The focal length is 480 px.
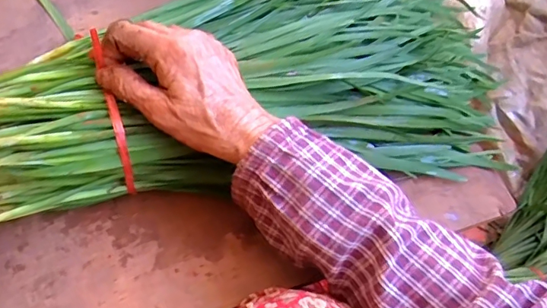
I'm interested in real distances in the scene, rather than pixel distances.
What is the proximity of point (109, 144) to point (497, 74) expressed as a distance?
0.75 m

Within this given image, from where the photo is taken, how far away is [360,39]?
1.414ft

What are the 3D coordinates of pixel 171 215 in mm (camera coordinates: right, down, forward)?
(-83, 50, 383)

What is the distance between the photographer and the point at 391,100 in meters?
0.44

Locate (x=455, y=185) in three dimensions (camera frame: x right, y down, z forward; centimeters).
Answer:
(16.6, 2.9, 43.5)

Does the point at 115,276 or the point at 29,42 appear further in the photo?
the point at 29,42

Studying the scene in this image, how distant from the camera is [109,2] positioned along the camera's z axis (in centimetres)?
51.3

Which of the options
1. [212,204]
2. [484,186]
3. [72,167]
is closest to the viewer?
[72,167]

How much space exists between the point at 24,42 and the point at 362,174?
358 mm

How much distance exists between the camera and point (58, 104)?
329 millimetres

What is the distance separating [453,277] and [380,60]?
214 mm

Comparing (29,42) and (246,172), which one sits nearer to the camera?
(246,172)

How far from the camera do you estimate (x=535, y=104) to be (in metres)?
0.86

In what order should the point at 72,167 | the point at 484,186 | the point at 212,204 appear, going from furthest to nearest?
the point at 484,186 → the point at 212,204 → the point at 72,167

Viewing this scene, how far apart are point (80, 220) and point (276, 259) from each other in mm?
157

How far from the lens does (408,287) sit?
28.6 cm

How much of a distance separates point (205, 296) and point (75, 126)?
15.3 cm

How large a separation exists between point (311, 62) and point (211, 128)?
0.434ft

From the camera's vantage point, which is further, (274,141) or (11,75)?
(11,75)

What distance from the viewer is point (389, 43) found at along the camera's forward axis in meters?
0.43

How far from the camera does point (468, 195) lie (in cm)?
43.2

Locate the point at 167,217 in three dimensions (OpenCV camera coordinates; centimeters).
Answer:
(-8.6, 5.1, 38.1)

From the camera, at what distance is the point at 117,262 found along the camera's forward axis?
0.35 meters
